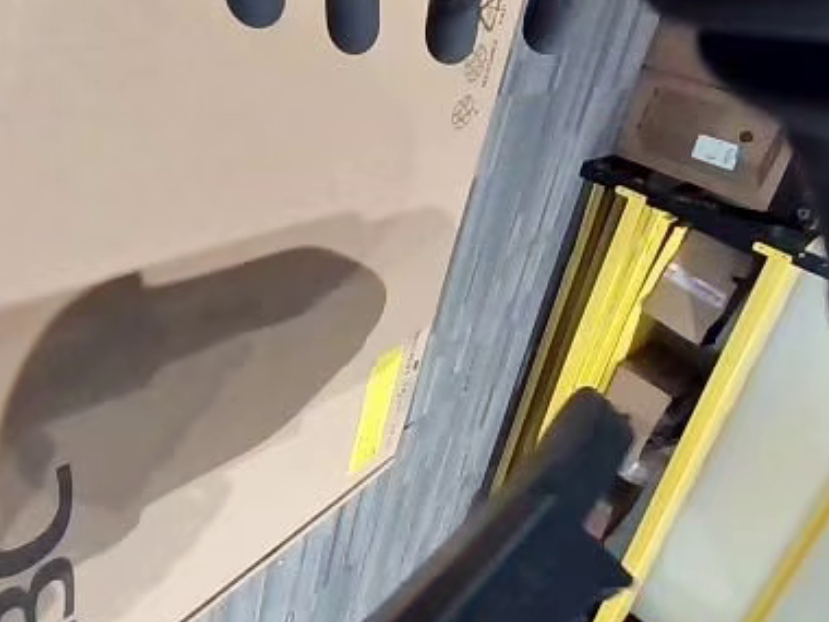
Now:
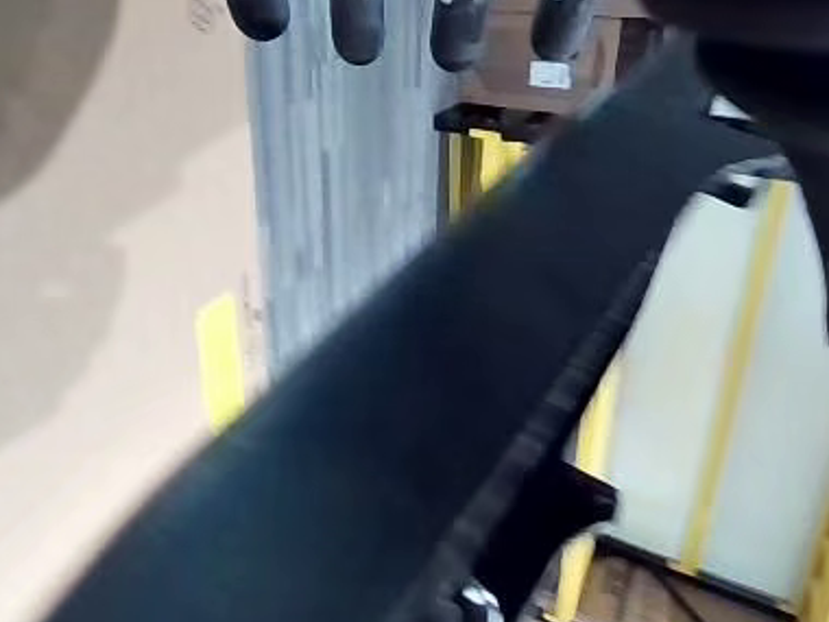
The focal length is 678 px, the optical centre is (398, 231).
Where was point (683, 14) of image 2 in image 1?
on the gripper
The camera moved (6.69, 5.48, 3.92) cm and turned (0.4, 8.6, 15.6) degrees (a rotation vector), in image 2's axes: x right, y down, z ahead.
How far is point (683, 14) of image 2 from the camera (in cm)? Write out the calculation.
Match in image 1: it moves with the camera, so can't triangulate
Depth ≈ 7.0 cm
